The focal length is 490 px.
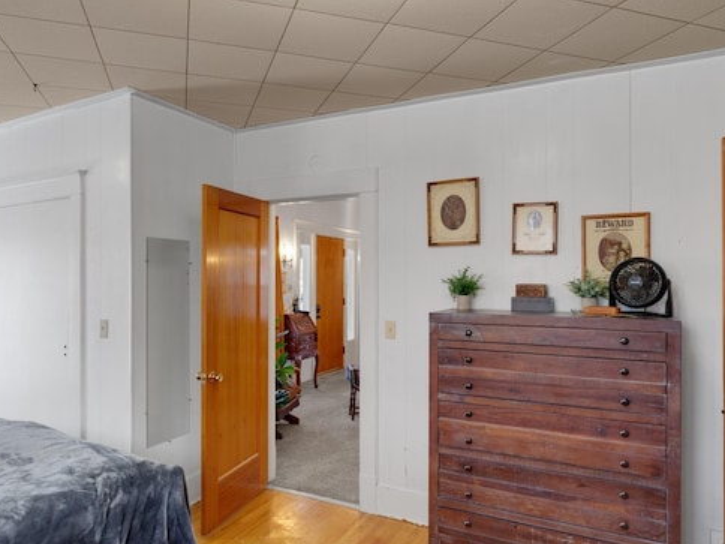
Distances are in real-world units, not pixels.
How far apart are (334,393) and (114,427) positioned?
3794 mm

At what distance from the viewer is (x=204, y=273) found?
9.33 feet

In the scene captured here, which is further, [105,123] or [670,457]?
[105,123]

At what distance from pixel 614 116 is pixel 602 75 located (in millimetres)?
232

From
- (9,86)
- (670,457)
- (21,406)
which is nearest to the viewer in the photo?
(670,457)

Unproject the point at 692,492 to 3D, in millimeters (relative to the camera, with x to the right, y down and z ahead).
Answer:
(1642, 1100, 2476)

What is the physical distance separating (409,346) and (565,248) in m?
1.09

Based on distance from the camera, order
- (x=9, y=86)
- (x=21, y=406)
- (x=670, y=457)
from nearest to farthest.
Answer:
(x=670, y=457) → (x=9, y=86) → (x=21, y=406)

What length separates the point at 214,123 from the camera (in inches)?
138

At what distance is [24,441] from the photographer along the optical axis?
6.83 ft

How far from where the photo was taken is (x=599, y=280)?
2.61 m

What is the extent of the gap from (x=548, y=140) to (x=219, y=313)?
2201mm

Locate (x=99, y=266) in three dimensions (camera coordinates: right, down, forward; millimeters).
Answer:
(-1667, -36, 3008)

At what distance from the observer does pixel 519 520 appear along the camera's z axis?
7.71 ft

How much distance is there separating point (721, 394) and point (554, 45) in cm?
187

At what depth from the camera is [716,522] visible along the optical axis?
2.44 metres

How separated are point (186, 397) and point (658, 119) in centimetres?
329

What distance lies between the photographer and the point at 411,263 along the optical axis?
3.14 metres

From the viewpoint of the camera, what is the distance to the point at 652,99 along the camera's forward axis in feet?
8.53

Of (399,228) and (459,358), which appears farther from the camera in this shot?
(399,228)

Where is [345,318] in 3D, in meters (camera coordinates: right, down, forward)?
(-0.31, 0.81, 8.36)

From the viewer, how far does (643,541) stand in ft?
7.02

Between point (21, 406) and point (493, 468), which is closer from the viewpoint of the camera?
point (493, 468)
